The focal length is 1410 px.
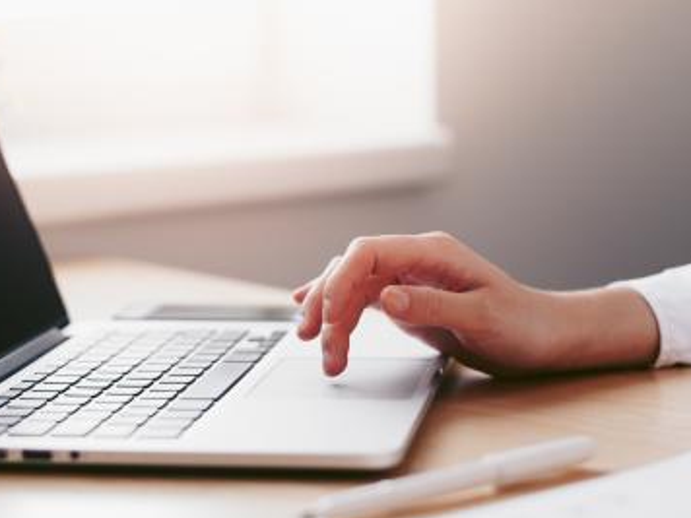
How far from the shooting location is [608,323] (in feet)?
2.84

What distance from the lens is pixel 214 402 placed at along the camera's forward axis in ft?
2.45

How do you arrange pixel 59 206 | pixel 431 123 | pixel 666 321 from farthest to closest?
pixel 431 123 > pixel 59 206 > pixel 666 321

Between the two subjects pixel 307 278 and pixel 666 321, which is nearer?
pixel 666 321

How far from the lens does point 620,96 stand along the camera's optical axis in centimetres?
180

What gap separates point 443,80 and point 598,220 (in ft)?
0.98

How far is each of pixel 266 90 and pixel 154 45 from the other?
18 cm

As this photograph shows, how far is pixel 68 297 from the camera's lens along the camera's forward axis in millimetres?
1218

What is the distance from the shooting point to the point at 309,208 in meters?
1.60

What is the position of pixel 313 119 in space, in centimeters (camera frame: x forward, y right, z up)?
(184, -4, 18)

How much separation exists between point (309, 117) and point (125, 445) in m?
1.21

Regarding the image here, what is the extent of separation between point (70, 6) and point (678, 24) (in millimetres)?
777

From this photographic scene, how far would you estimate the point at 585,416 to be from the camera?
753mm

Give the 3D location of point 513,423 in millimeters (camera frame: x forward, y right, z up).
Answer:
(748, 89, -88)

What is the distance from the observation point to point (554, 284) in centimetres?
180

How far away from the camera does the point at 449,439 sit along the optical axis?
72 cm

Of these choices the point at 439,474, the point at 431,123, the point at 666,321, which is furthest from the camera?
the point at 431,123

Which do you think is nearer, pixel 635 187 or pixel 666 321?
pixel 666 321

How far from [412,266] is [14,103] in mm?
929

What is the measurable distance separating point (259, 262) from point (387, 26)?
1.14 feet

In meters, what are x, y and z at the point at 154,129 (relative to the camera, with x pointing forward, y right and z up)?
(1.82, -0.25, 0.17)

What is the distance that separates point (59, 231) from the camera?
1.45m

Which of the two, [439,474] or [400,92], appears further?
[400,92]
